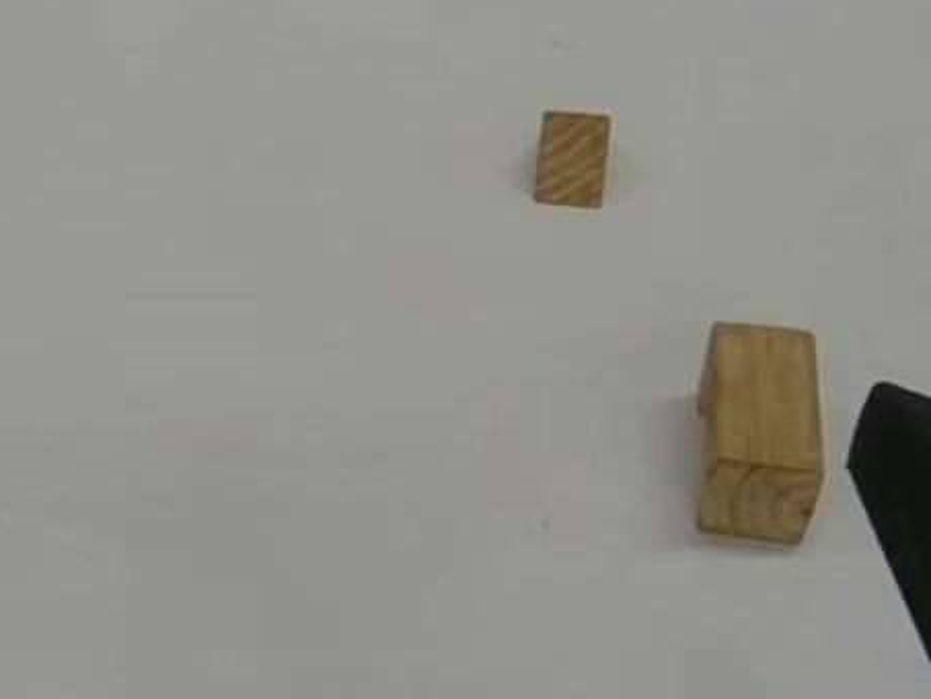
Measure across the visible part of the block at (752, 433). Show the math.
Real span: about 3.2 cm
Opposite edges: (703, 433), (818, 433)
Apparent span = 818 - 703 = 115 px
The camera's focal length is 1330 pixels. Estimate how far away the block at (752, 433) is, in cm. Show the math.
Depth = focal length * real span / apparent span = 1330 * 3.2 / 115 = 37.0 cm
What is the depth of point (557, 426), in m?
0.414
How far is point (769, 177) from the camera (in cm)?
50.3
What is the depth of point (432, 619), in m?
0.363
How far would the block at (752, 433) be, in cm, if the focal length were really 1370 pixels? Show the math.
Depth = focal length * real span / apparent span = 1370 * 3.2 / 115 = 38.1 cm
